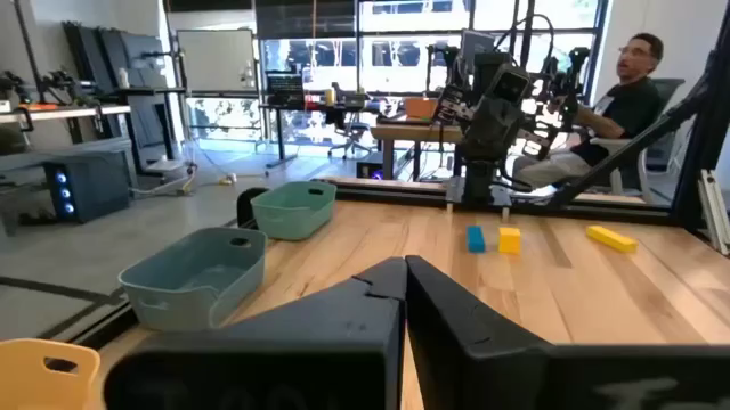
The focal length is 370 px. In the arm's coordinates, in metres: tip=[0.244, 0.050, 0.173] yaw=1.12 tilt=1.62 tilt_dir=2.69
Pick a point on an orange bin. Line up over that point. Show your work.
Orange bin: at (37, 387)
Going straight down, the gripper lands: below the picture
Offset right in the picture ≈ -0.259 m
Offset up in the picture ≈ 0.127 m
Picture right, in the arm's axes = (cos(yaw), sin(yaw)) = (cos(1.12), sin(1.12)) = (0.436, 0.900)
Picture up, in the arm's axes = (-sin(yaw), cos(yaw)) = (-0.900, 0.436)
Move = offset right × picture right + offset up × picture up = -0.259 × (0.436, 0.900) + 0.127 × (-0.900, 0.436) = (-0.227, -0.178) m
Goal = tip + move = (0.244, 0.050) + (-0.227, -0.178) = (0.017, -0.128) m
Length of the move = √((-0.227)² + (-0.178)²) = 0.288 m
Lined up already (within 0.02 m)? 0.288 ≥ 0.02, so no
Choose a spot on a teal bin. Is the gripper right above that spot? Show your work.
Teal bin: at (178, 297)
Going straight down, the gripper lands: below the picture
Offset right in the picture ≈ -0.185 m
Offset up in the picture ≈ 0.204 m
Picture right, in the arm's axes = (cos(yaw), sin(yaw)) = (cos(1.12), sin(1.12)) = (0.436, 0.900)
Picture up, in the arm's axes = (-sin(yaw), cos(yaw)) = (-0.900, 0.436)
Move = offset right × picture right + offset up × picture up = -0.185 × (0.436, 0.900) + 0.204 × (-0.900, 0.436) = (-0.264, -0.078) m
Goal = tip + move = (0.244, 0.050) + (-0.264, -0.078) = (-0.020, -0.028) m
Length of the move = √((-0.264)² + (-0.078)²) = 0.275 m
Lined up (within 0.02 m)? 0.275 ≥ 0.02, so no
